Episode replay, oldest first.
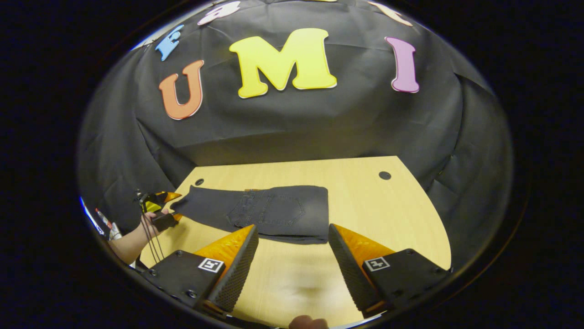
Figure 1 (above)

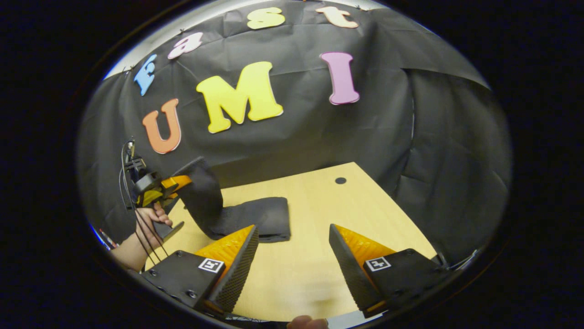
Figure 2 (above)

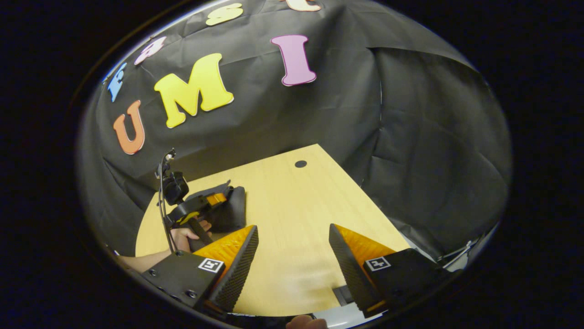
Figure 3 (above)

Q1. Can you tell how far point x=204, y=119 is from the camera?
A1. ~23.8 inches.

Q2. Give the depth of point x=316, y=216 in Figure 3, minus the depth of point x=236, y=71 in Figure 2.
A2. -5.5 inches.

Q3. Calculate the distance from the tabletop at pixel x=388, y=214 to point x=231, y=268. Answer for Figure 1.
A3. ~18.9 inches.

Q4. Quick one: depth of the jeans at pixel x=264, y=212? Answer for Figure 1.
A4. ~18.0 inches.

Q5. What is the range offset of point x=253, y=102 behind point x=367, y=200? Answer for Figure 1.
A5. ~4.3 inches.

